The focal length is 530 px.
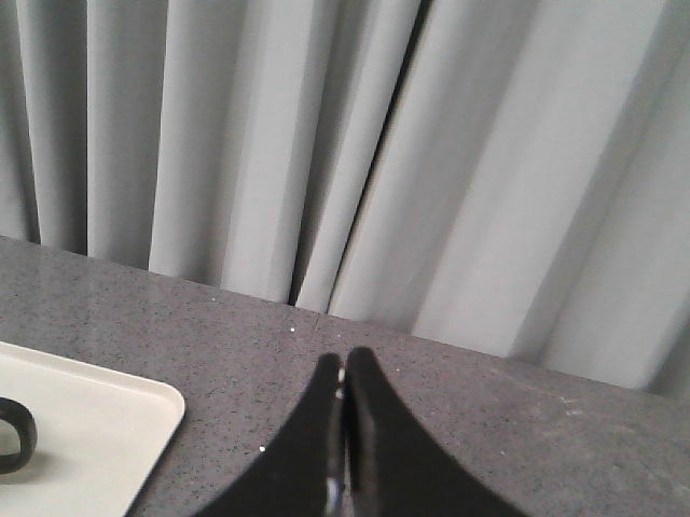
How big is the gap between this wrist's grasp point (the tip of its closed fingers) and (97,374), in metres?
0.452

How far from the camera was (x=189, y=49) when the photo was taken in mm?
569

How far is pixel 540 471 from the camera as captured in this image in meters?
0.515

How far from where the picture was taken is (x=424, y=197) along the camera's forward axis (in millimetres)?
628

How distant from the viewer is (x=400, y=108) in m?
0.578

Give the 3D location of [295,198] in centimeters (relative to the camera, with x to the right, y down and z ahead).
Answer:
(-5.4, -5.6, 62.5)

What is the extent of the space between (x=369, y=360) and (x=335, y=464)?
0.037 meters

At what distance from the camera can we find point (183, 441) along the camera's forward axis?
46.0 cm

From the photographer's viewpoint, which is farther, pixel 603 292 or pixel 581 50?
pixel 603 292

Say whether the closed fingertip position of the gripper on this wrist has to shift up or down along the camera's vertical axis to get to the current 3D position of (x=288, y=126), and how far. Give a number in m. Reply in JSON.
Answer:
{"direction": "up", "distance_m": 0.164}

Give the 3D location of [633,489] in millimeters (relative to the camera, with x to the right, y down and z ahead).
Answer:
(282, 235, 517)

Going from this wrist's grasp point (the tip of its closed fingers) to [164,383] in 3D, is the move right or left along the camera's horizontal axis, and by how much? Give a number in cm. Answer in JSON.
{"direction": "left", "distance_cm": 16.7}

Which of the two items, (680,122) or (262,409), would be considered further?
(680,122)

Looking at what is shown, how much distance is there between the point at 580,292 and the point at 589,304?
1.9 cm

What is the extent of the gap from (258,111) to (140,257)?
0.282m

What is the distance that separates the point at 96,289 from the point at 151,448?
26.0 centimetres

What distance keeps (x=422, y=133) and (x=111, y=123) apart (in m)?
0.365

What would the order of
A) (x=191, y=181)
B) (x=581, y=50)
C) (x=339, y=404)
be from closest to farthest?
(x=339, y=404)
(x=581, y=50)
(x=191, y=181)

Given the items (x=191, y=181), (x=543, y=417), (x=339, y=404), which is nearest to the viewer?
(x=339, y=404)

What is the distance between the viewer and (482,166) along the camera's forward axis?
62.6 cm

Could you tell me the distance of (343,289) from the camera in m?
0.670

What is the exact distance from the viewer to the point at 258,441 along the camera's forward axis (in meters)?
0.477

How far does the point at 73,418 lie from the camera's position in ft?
1.492

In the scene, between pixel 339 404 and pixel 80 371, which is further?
pixel 80 371

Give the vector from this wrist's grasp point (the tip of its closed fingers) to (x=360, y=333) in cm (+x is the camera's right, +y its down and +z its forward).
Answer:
(2.1, 7.7, 54.4)

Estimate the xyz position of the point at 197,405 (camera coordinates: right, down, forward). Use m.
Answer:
(-0.135, 0.150, 0.500)
